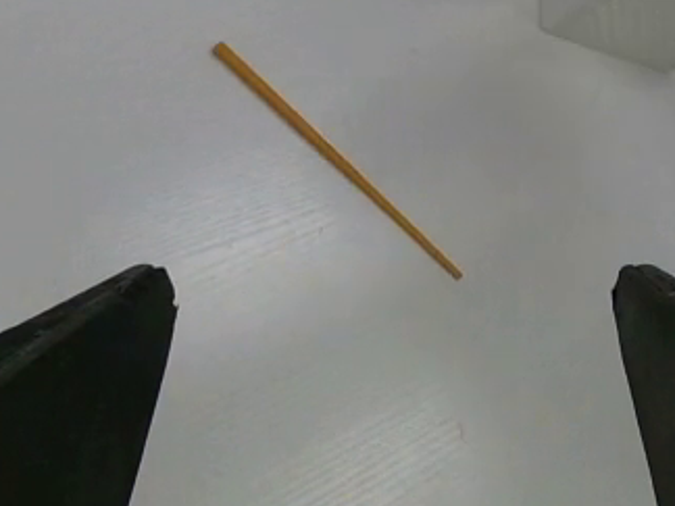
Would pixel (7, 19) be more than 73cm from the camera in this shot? No.
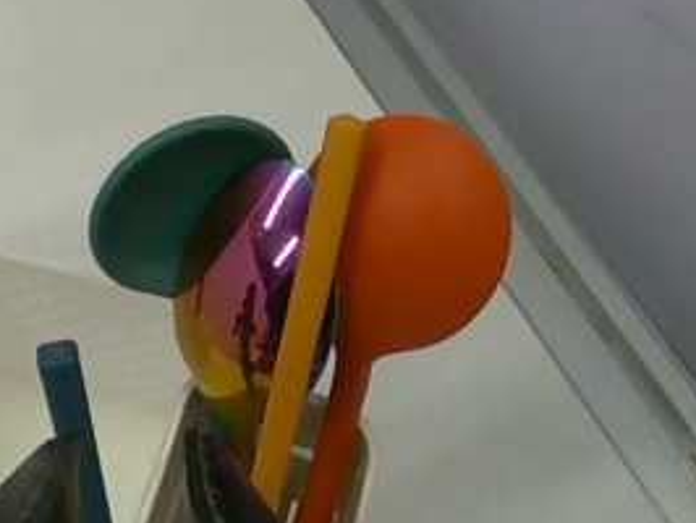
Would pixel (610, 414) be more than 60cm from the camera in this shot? No.
